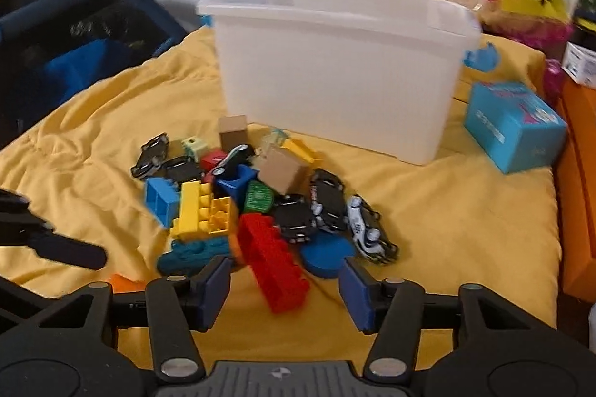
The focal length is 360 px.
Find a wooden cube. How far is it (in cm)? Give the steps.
Pixel: (281, 171)
Opposite edges: (262, 161), (303, 181)
Size in the image = sqrt((303 - 262)^2 + (181 - 161)^2) = 46 px
Physical size ≈ 3.8 cm
Depth = focal length * physical size / size in the image = 360 * 3.8 / 46 = 29.7 cm
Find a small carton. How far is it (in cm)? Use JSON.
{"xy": [516, 128], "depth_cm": 30.4}
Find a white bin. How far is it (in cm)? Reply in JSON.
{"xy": [360, 66], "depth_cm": 29.6}
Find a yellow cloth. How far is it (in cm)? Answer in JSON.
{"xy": [461, 221], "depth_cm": 27.5}
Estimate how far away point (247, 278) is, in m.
0.242
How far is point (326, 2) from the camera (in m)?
0.420
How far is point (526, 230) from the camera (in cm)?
25.5
